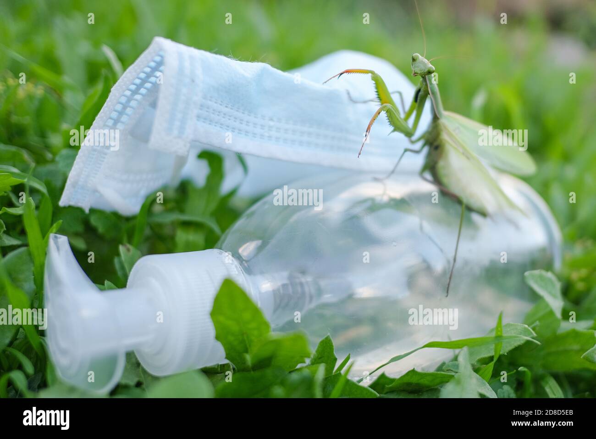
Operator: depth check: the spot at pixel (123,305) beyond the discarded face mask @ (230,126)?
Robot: No.
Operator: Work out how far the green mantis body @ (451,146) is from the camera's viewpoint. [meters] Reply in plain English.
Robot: The green mantis body @ (451,146) sits 0.243 m from the camera.
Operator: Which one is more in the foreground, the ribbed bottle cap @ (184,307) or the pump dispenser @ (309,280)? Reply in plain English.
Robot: From the camera's viewpoint, the closer of the ribbed bottle cap @ (184,307) and the pump dispenser @ (309,280) is the ribbed bottle cap.
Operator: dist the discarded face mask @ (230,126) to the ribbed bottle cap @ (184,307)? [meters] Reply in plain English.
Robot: Measured in 3D, the distance from the discarded face mask @ (230,126) to the ribbed bottle cap @ (184,307) is 0.057 m.
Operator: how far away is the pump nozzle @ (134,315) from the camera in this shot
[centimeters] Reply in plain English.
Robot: The distance between the lens and the pump nozzle @ (134,315) is 17.9 cm.
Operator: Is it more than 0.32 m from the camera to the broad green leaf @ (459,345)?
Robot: No.
